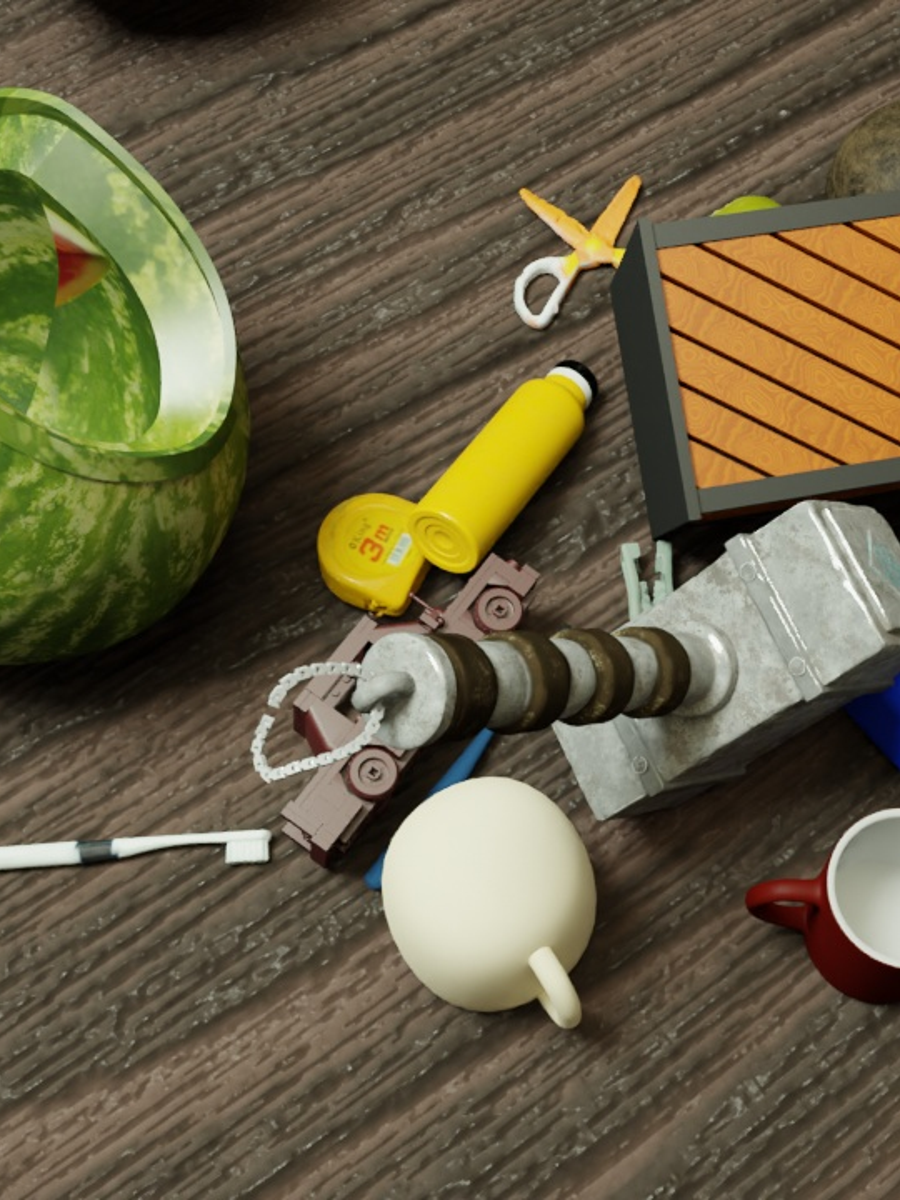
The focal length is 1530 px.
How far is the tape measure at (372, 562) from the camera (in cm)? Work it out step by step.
Edge pixels: (374, 493), (374, 616)
True span across the line of sight ≈ 6.5 cm
Apparent span = 616 − 493 = 123 px
Distance = focal length × true span / apparent span = 1530 × 6.5 / 123 = 80.9 cm
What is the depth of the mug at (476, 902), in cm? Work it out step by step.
Edge pixels: (489, 776), (489, 1012)
True span across the line of sight ≈ 10.7 cm
Apparent span = 1012 − 776 = 236 px
Distance = focal length × true span / apparent span = 1530 × 10.7 / 236 = 69.4 cm
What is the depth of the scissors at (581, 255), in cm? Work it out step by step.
Edge pixels: (532, 192), (532, 329)
True span across the line of sight ≈ 8.1 cm
Apparent span = 329 − 192 = 137 px
Distance = focal length × true span / apparent span = 1530 × 8.1 / 137 = 90.5 cm
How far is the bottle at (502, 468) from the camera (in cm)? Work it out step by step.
Edge pixels: (588, 371), (425, 559)
True span across the line of sight ≈ 13.3 cm
Apparent span = √((588 − 425)² + (559 − 371)²) = 249 px
Distance = focal length × true span / apparent span = 1530 × 13.3 / 249 = 81.7 cm
